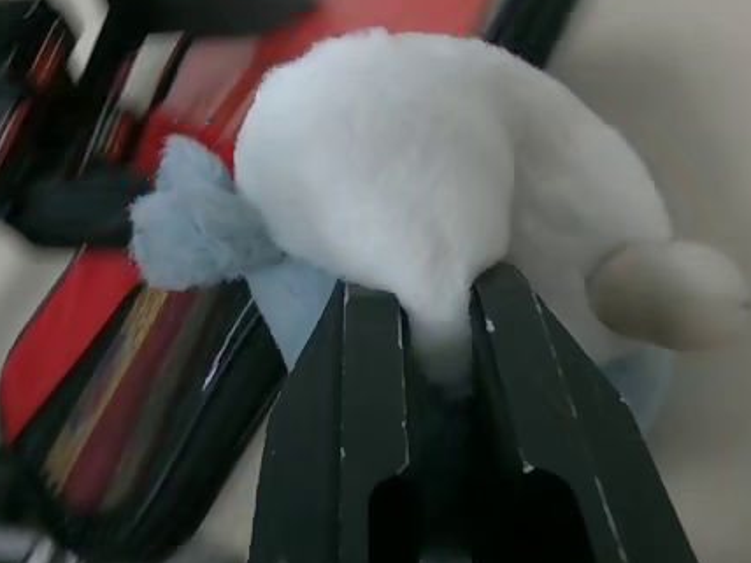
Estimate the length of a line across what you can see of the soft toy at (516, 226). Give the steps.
True span ≈ 8.3 cm
Endpoints: (163, 159), (735, 268)
Apparent span = √((735 − 163)² + (268 − 159)²) = 582 px
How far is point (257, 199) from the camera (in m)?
0.10
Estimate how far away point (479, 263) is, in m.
0.08
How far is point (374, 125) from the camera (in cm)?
8.7
